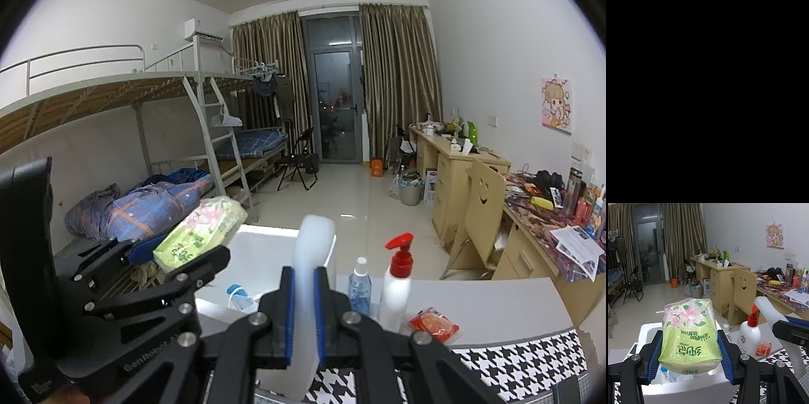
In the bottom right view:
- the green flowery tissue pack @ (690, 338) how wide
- 2.0 in
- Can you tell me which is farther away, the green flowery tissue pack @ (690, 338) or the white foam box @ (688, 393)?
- the white foam box
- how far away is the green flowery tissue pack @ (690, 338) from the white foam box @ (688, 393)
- 3.9 in
